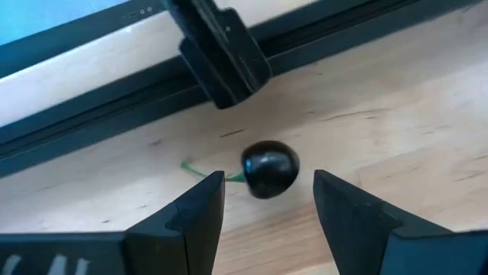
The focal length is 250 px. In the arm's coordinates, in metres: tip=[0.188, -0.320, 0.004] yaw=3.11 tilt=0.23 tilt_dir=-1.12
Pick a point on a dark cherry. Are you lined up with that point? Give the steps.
Dark cherry: at (270, 160)
Where the gripper would land: (273, 180)
Gap right in the image ≈ -0.001 m
Gap up in the image ≈ 0.011 m
Image right, in the arm's axes = (cos(yaw), sin(yaw)) = (cos(3.11), sin(3.11)) = (-1.000, 0.032)
Image up, in the arm's axes = (-sin(yaw), cos(yaw)) = (-0.032, -1.000)
Move = gap right × image right + gap up × image up = -0.001 × (-1.000, 0.032) + 0.011 × (-0.032, -1.000) = (0.001, -0.011) m
Target = tip + move = (0.188, -0.320) + (0.001, -0.011) = (0.189, -0.331) m
Length of the move = √(0.001² + (-0.011)²) = 0.011 m
Lined up (within 0.02 m)? 0.011 < 0.02, so yes
